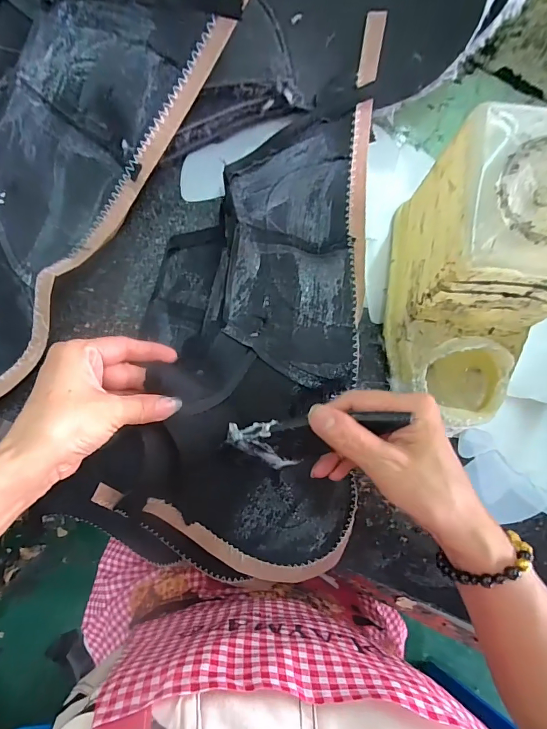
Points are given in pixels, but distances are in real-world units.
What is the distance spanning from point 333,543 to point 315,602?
90mm

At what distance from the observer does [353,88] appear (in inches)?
16.61

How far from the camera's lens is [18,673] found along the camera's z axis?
86.6 cm

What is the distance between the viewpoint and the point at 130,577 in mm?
402

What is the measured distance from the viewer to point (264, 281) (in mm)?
363

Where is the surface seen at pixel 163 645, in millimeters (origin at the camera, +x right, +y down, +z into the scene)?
(-70, 181, 224)

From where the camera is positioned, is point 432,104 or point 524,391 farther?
point 432,104

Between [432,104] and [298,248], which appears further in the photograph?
[432,104]

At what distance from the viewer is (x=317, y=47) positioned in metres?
0.413

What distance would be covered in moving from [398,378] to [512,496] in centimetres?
15.5

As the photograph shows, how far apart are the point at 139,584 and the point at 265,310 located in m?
0.314

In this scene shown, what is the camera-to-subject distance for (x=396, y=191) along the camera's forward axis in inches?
17.26

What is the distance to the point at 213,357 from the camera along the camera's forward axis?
34.5 cm

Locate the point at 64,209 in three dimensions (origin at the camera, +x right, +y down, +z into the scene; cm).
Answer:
(-18.6, -12.9, 37.3)

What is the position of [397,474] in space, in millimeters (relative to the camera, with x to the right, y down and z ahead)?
(72, 69, 243)

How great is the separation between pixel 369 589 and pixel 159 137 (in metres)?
0.454

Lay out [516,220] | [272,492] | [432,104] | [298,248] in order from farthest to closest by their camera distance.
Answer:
[432,104] → [298,248] → [272,492] → [516,220]

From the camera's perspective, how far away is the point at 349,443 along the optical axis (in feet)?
0.827

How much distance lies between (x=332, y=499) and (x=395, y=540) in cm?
7.6

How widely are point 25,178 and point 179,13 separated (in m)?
0.172

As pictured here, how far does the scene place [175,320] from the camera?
0.376 m

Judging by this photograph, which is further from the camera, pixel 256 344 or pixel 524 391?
pixel 524 391

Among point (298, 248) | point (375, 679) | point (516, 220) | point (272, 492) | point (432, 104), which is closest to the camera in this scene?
point (375, 679)
